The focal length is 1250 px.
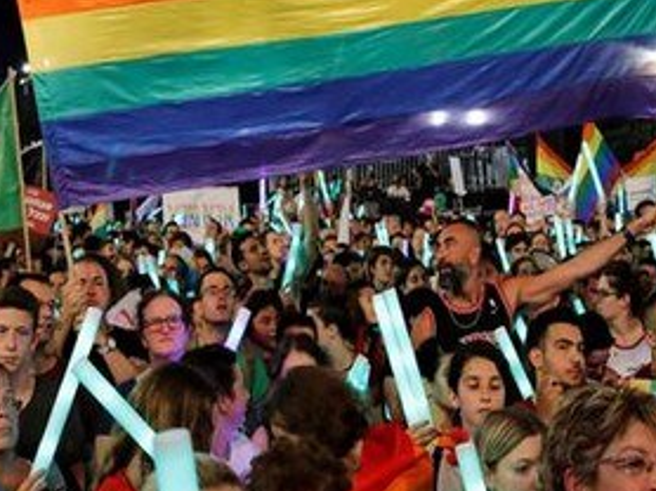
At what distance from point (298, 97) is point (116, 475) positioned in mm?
2466

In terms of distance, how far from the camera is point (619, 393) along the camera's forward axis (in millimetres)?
2884

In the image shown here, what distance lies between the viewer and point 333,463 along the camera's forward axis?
144 inches

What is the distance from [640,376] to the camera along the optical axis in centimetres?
674

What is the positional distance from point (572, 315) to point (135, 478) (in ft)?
9.07

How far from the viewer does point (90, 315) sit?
471cm

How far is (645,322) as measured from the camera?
722 cm

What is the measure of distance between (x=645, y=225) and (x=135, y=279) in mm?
6111

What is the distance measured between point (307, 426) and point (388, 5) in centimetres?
253

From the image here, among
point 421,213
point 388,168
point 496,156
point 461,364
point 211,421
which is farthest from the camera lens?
point 388,168

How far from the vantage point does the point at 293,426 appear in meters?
4.47

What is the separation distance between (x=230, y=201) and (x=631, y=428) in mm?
16294

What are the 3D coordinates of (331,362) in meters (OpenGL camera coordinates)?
(0.02, -0.62, -6.70)

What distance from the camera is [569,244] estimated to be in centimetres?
1258

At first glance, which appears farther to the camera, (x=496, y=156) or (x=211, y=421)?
(x=496, y=156)

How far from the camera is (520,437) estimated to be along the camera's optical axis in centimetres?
392

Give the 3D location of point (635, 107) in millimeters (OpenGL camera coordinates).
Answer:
(1529, 686, -6198)

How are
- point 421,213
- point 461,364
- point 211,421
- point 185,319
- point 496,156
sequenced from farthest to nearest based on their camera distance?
point 496,156, point 421,213, point 185,319, point 461,364, point 211,421

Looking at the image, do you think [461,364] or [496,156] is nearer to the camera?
[461,364]

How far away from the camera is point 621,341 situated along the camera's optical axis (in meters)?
7.41

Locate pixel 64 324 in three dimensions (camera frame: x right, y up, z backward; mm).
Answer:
(-1412, -429, -6845)

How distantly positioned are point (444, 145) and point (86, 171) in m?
1.75

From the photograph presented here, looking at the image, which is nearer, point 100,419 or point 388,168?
point 100,419
